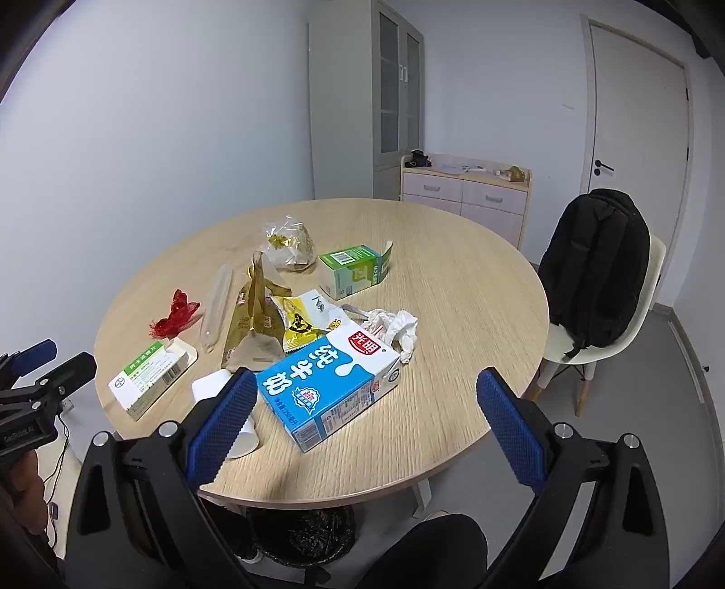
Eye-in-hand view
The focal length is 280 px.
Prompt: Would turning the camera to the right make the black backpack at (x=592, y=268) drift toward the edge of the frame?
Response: No

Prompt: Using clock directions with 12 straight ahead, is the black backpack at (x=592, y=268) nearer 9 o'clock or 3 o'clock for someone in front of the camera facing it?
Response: 9 o'clock

